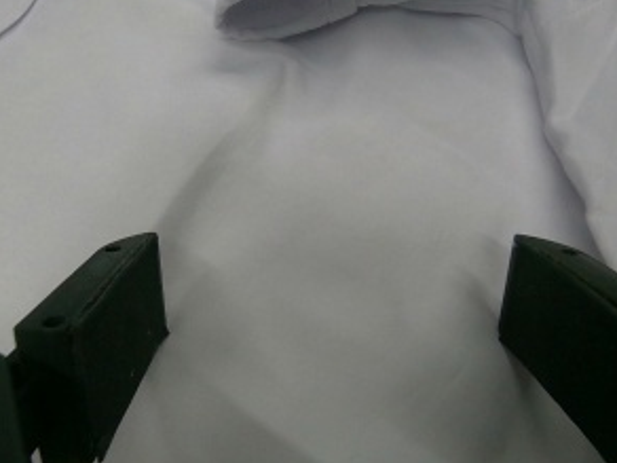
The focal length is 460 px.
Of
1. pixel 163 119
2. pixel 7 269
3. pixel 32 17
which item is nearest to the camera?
pixel 7 269

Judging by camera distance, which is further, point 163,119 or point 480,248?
point 163,119

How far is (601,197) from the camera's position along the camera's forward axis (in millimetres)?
104

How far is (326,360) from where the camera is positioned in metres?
0.10

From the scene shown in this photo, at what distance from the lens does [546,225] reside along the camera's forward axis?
104mm

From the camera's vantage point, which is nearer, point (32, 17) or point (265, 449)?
point (265, 449)

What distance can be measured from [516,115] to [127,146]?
0.11m

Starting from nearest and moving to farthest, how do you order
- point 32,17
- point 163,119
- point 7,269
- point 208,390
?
1. point 208,390
2. point 7,269
3. point 163,119
4. point 32,17

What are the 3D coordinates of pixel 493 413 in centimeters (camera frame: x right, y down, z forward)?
(3.5, 3.4, 8.8)

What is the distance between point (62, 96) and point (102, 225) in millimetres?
55

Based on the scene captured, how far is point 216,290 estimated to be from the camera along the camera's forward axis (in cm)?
9.6

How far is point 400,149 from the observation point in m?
0.13

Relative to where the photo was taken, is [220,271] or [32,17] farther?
[32,17]

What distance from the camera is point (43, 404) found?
0.200 feet

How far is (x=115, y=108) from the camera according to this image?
137mm

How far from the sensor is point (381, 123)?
0.445ft

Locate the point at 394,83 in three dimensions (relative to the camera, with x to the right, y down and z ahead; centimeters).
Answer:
(2.6, -4.6, 14.2)

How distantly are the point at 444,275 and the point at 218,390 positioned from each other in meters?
0.06

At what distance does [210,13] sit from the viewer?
15.2cm

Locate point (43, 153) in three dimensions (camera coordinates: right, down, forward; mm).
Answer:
(-77, -23, 129)

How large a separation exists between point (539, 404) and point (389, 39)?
115mm

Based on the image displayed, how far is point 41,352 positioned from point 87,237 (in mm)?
52
